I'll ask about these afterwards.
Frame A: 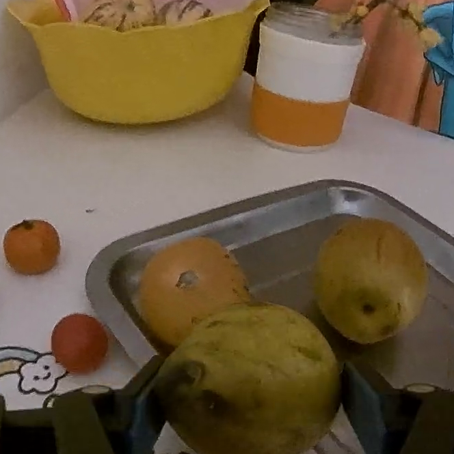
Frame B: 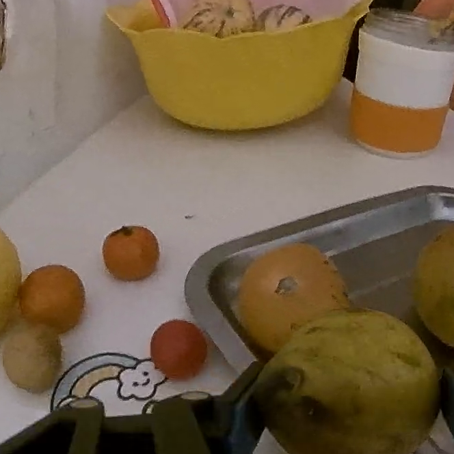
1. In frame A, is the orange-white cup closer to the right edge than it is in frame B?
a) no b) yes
a
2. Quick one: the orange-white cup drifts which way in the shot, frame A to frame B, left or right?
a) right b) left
a
